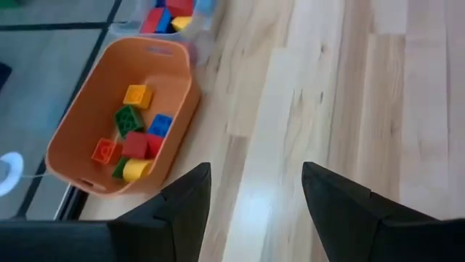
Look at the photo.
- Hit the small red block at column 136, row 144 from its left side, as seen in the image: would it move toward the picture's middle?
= yes
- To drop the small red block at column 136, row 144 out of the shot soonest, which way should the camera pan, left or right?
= right
